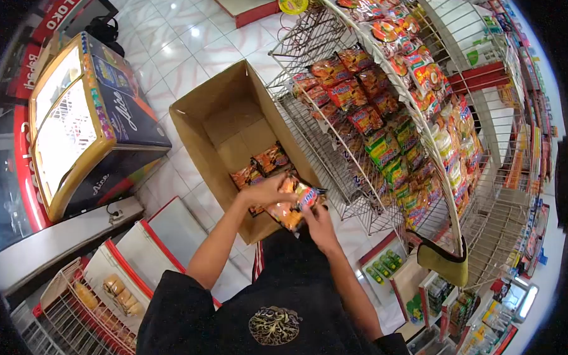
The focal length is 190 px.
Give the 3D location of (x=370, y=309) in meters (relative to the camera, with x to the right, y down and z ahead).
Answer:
(0.209, 0.306, 0.344)

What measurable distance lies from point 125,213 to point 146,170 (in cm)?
34.0

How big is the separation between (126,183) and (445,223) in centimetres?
170.6

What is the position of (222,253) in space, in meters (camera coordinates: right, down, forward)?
(-0.135, 0.167, 0.387)

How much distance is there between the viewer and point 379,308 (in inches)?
64.00

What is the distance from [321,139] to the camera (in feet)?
4.299

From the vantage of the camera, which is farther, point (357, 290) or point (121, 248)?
point (121, 248)

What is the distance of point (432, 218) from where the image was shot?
0.655 metres

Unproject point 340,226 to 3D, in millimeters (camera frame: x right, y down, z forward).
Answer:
(478, 410, 1546)

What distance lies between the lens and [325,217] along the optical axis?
456 millimetres

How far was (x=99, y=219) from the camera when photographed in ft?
2.319

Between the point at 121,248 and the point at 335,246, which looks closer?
the point at 335,246

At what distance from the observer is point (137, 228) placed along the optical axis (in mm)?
725

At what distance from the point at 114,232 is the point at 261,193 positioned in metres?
1.023

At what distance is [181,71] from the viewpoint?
118.6 cm

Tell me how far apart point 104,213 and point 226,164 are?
0.880 metres

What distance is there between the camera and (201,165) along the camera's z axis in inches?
21.87

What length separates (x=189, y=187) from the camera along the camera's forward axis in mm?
1278

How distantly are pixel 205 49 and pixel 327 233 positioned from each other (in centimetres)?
154.5

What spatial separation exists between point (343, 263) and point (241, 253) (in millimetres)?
1084
